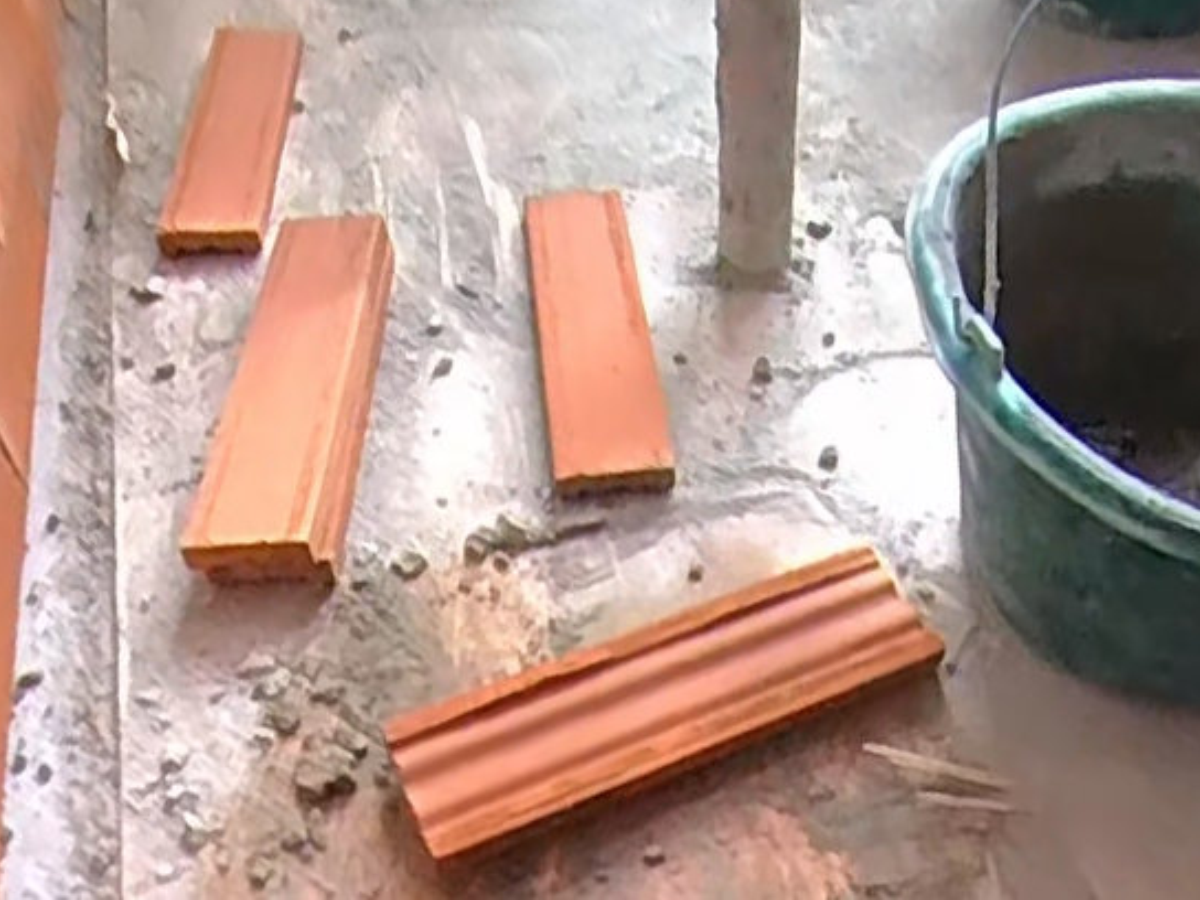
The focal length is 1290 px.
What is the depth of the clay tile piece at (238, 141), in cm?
82.6
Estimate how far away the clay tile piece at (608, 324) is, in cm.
69.2
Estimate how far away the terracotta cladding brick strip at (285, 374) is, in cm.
65.0
